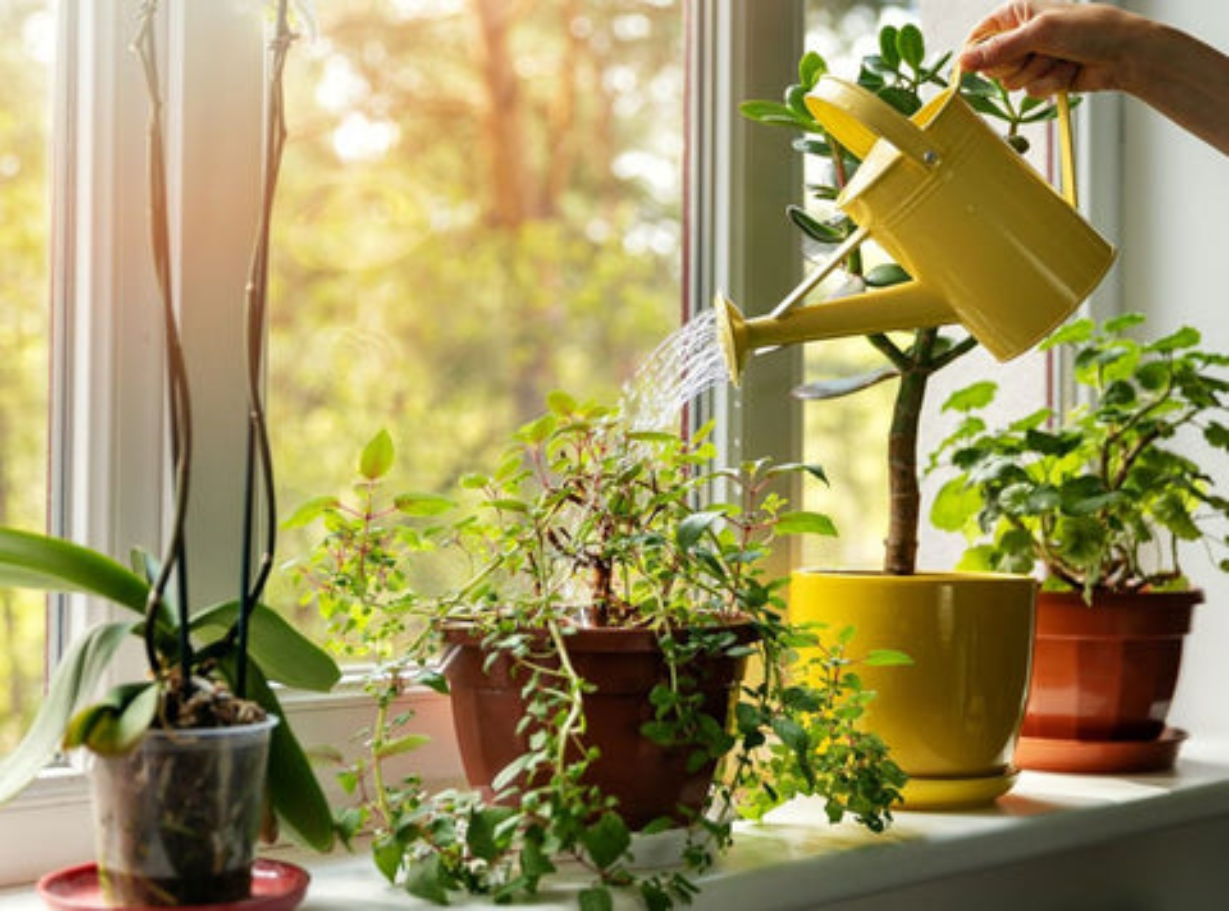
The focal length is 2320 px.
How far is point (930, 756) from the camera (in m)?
1.738
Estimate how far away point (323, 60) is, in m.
1.689
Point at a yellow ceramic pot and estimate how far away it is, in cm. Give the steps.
Position in the image: (943, 674)
Edges: (876, 574), (1004, 792)
Apparent span = sqrt((1004 - 876)**2 + (792 - 574)**2) = 253 px
True span ~ 18.9 cm
Depth = focal length * true span / apparent span = 2320 * 18.9 / 253 = 173.3 cm
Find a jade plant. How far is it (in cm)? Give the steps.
Position in the image: (833, 226)
Edges: (884, 26), (894, 574)
Apparent span = sqrt((894 - 884)**2 + (574 - 26)**2) = 548 px
True span ~ 41.7 cm
Depth = focal length * true span / apparent span = 2320 * 41.7 / 548 = 176.5 cm
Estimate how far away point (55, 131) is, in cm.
155.3
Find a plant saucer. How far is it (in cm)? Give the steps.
Position in the image: (1102, 753)
Edges: (1017, 756), (1181, 745)
Apparent span = sqrt((1181 - 1017)**2 + (756 - 745)**2) = 164 px
True span ~ 13.8 cm
Depth = focal length * true span / apparent span = 2320 * 13.8 / 164 = 195.2 cm
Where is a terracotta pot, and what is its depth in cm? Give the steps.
Position in the image: (605, 715)
Edges: (451, 692), (728, 725)
Apparent span = sqrt((728 - 451)**2 + (725 - 692)**2) = 279 px
True span ~ 18.2 cm
Depth = focal length * true span / apparent span = 2320 * 18.2 / 279 = 151.3 cm
